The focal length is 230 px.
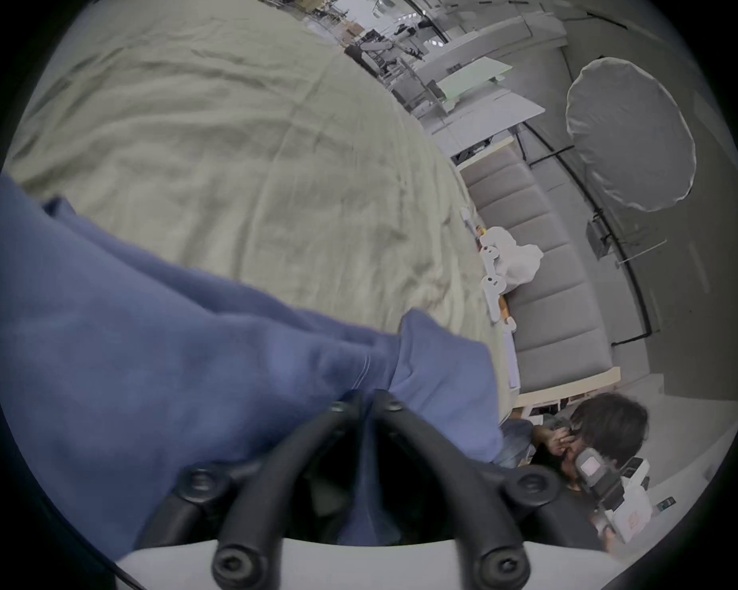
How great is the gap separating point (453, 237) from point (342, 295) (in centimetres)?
33.6

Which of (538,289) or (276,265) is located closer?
(276,265)

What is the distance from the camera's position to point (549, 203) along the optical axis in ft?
2.25

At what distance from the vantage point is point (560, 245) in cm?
63.3

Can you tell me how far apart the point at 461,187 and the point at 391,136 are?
1.900ft

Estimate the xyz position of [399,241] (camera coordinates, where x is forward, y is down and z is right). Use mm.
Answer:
(228, -55, 32)

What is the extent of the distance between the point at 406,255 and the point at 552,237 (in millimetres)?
804

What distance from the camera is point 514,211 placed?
0.78 metres

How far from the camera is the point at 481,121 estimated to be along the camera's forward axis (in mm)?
2102

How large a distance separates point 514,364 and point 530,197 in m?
0.69

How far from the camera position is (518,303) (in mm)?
717

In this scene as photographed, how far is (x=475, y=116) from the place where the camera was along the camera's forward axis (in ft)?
7.25

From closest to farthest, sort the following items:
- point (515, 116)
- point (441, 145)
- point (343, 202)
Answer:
point (343, 202)
point (515, 116)
point (441, 145)

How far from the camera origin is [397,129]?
0.40m

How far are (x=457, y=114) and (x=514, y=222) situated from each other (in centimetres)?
305.0

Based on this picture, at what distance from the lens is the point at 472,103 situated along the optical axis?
2.36 metres

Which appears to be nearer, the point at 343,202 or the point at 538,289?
the point at 343,202

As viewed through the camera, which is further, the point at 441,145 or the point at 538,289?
the point at 441,145

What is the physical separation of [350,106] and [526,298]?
31.54 inches

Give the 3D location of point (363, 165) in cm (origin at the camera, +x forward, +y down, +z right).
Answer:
(22.1, -14.2, -0.6)

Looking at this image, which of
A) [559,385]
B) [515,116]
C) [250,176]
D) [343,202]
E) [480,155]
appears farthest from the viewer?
[515,116]

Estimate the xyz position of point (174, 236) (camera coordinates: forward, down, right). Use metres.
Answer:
(0.074, -0.026, -0.086)

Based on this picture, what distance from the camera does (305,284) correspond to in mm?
127
